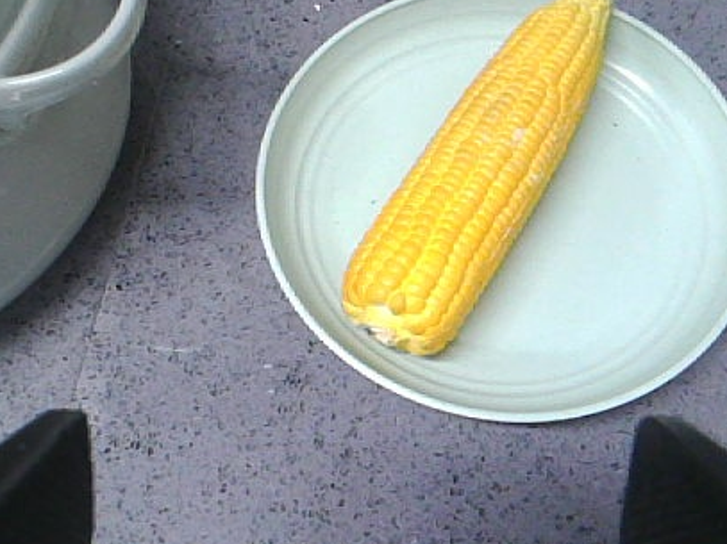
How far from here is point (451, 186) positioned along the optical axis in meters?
0.317

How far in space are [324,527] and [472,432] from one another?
6.4 cm

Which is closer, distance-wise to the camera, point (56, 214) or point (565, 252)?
point (56, 214)

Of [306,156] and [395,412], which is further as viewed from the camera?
[306,156]

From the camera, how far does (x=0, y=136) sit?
27.5cm

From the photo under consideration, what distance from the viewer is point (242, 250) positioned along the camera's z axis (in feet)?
1.204

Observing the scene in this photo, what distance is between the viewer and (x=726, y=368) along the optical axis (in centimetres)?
34.5

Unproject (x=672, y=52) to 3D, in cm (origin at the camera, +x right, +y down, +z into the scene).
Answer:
(12.9, -9.2, 37.2)

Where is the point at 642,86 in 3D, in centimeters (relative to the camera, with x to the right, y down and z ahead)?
(11.7, -7.8, 37.5)

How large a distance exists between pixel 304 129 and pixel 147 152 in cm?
7.2

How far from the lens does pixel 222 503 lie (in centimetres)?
32.6

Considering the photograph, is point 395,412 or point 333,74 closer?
point 395,412

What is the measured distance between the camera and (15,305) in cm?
35.8

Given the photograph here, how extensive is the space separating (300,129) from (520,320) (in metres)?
0.119

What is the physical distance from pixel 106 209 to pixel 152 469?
0.372 ft

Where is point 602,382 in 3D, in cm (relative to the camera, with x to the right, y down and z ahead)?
(8.7, 4.0, 32.5)

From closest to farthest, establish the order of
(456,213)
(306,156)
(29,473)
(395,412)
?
(29,473) < (456,213) < (395,412) < (306,156)

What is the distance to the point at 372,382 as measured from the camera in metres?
0.342

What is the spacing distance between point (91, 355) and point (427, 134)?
6.46 inches

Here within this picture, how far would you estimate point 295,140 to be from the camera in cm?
36.6

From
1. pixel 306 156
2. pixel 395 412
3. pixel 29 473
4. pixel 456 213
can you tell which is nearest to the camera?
pixel 29 473

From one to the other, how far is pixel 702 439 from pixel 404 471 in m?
0.225

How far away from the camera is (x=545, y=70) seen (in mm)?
336
